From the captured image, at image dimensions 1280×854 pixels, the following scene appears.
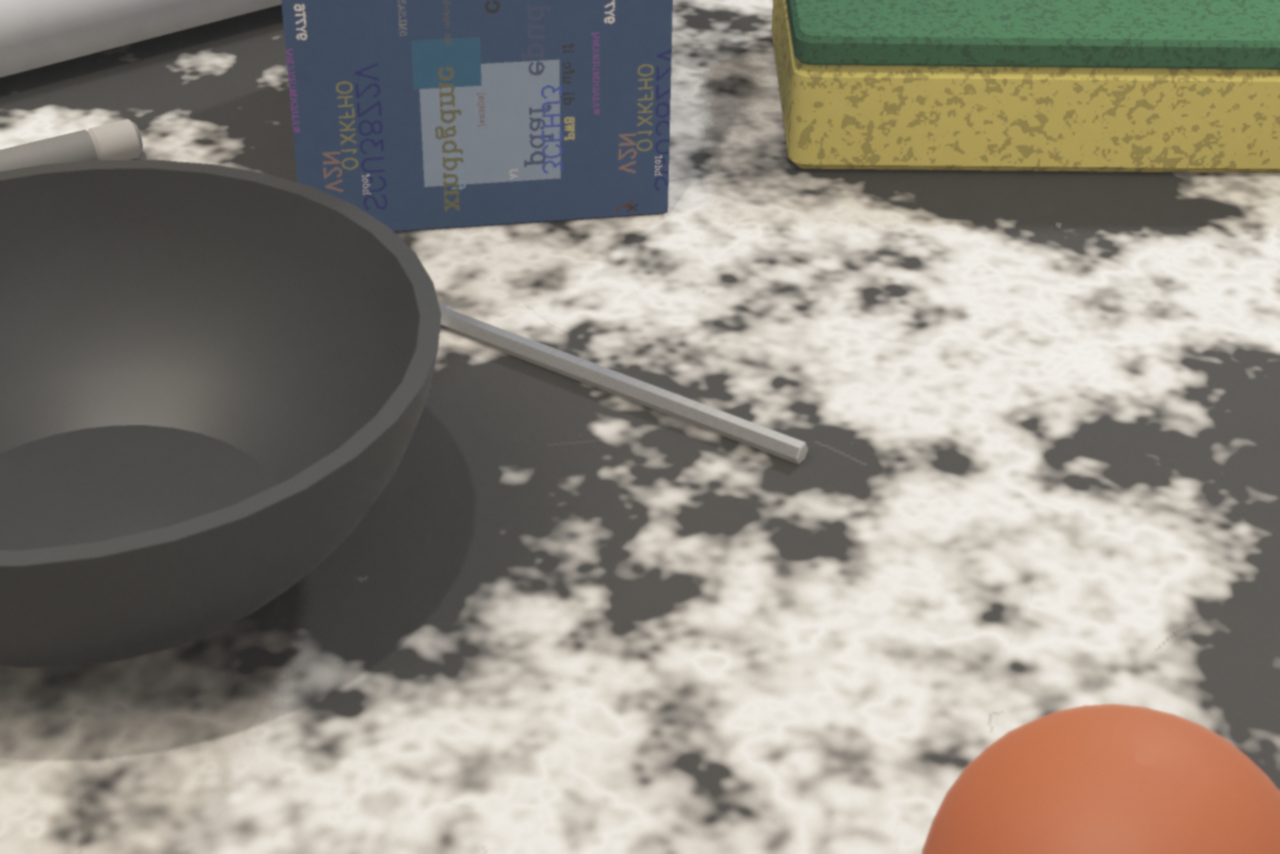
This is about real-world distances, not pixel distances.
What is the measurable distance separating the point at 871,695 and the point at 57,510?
0.405ft

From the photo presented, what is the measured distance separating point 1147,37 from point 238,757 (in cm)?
22.5

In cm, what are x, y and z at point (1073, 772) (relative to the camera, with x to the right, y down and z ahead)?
(4.5, 3.6, 21.8)

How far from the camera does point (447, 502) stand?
0.323 metres

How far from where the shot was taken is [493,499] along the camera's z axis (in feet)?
1.064

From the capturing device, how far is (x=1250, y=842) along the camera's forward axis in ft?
0.701

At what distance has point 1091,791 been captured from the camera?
0.215 m

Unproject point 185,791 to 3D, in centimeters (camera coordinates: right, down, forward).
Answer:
(-5.9, 4.7, 27.2)

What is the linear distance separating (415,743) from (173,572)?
4.3cm

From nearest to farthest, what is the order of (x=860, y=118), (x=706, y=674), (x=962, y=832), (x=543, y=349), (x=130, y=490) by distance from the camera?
(x=962, y=832), (x=706, y=674), (x=130, y=490), (x=543, y=349), (x=860, y=118)

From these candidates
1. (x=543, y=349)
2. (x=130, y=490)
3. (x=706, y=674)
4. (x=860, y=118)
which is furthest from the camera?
(x=860, y=118)

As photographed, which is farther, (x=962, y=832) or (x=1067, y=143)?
(x=1067, y=143)

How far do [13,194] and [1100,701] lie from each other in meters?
0.181

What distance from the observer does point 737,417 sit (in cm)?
33.8

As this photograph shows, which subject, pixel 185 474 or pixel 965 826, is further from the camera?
pixel 185 474

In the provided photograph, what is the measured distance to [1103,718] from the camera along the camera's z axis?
0.738 ft

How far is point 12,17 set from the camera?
16.80 inches

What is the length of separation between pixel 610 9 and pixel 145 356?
103 millimetres

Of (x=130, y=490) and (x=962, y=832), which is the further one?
(x=130, y=490)

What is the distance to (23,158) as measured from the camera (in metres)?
0.400

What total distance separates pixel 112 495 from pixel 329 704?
0.056 m

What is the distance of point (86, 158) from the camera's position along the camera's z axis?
405 millimetres

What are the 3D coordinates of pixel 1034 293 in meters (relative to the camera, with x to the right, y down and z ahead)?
(0.070, -0.024, 0.377)
